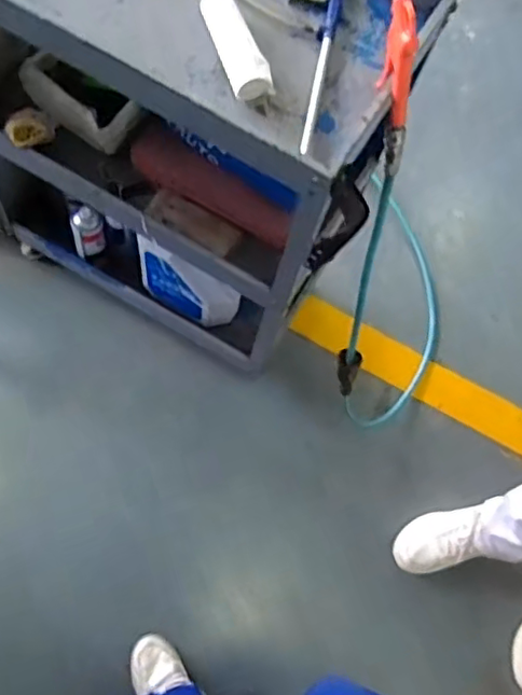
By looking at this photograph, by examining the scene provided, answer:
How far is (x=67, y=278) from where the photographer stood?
155.3 centimetres

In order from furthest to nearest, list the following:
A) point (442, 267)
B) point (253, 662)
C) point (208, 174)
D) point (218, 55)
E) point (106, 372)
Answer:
point (442, 267), point (106, 372), point (253, 662), point (208, 174), point (218, 55)

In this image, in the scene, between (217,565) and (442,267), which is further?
(442,267)

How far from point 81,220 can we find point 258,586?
0.850 metres

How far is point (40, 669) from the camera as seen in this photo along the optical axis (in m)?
1.242

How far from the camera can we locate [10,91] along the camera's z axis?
1159 millimetres

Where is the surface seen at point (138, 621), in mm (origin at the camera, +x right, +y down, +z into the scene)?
(-246, 550, 1269)

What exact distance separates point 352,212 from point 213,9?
332 mm

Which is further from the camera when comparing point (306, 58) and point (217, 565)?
point (217, 565)

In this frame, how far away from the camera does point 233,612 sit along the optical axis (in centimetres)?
131.4

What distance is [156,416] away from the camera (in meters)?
1.429

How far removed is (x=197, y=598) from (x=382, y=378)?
0.659m

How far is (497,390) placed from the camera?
164.3cm

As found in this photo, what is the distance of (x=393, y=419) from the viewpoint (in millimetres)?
1507

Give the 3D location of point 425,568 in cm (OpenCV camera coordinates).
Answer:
(34.2, 46.2, 135.4)

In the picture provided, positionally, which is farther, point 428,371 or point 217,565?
point 428,371

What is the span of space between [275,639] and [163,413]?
529 millimetres

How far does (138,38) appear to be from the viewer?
869 mm

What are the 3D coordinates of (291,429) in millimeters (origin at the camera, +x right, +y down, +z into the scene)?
(67, 184, 1443)

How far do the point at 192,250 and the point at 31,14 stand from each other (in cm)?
41.7

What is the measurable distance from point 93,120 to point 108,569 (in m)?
0.873

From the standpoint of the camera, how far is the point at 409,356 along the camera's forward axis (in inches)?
62.00

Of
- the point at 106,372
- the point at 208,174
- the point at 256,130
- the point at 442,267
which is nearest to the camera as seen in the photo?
the point at 256,130
